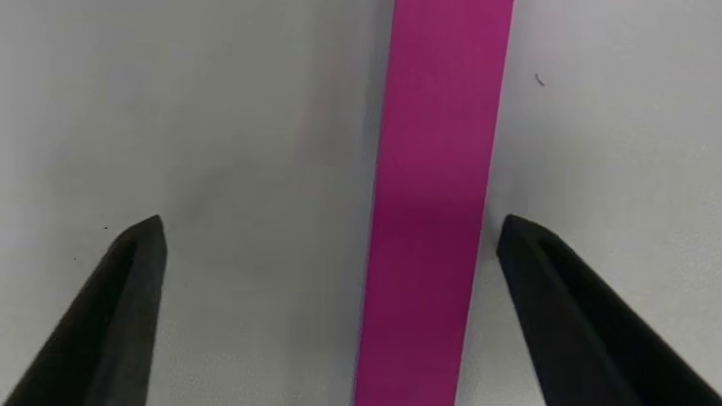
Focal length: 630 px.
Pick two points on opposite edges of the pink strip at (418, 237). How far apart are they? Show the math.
Physical size ≈ 2.0 cm
Edge pixels: (371, 232), (479, 245)
Size in the image = sqrt((479 - 371)^2 + (245 - 232)^2) = 109 px
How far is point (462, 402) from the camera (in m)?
0.138
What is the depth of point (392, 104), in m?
0.109
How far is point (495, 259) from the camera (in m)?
0.130
